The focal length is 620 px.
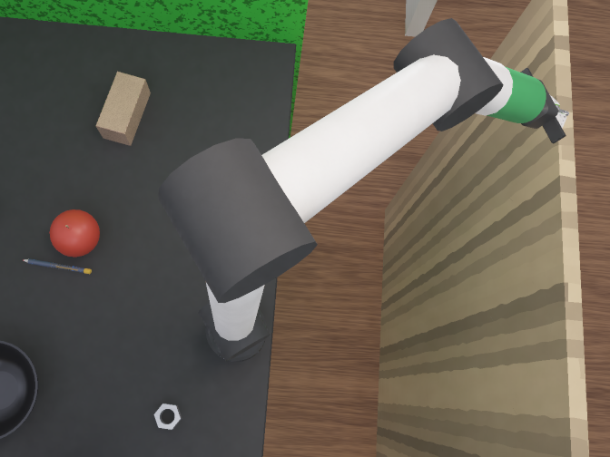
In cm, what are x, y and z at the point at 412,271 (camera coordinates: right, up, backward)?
(26.0, -10.5, -151.1)

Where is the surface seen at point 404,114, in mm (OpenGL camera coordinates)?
(72, 82, -450)

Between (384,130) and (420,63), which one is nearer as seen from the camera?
(384,130)

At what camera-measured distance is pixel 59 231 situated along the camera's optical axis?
0.86 m

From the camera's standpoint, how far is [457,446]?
3.527ft

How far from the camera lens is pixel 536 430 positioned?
783mm

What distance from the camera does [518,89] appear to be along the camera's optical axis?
1.937 ft

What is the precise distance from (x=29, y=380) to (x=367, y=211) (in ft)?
4.15

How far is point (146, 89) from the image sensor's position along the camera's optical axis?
0.96 meters

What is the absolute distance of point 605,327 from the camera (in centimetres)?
190.6

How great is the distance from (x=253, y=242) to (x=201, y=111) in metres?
0.70

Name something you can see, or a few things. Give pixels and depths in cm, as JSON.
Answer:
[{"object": "pen", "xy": [58, 266], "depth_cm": 89.8}, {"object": "box", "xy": [123, 108], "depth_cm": 92.6}, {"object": "nut", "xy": [159, 416], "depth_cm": 84.6}]

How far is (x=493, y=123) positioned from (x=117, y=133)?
0.60 meters

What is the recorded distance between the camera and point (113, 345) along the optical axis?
0.88 metres

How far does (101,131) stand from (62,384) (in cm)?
37.7

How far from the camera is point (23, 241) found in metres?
0.91

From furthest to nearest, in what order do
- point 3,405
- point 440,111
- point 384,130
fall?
point 3,405, point 440,111, point 384,130

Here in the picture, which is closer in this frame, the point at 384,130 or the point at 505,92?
the point at 384,130
